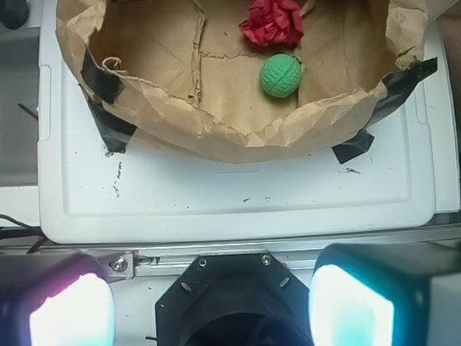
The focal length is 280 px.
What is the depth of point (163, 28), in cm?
28.7
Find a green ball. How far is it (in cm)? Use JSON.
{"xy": [282, 75], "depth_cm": 25.5}
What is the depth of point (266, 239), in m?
0.280
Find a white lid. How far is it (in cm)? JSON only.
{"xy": [230, 194], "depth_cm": 28.2}
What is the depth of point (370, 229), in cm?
27.7
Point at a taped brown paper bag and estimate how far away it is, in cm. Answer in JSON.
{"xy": [188, 110], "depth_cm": 15.9}
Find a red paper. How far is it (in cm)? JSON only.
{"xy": [272, 18], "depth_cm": 25.4}
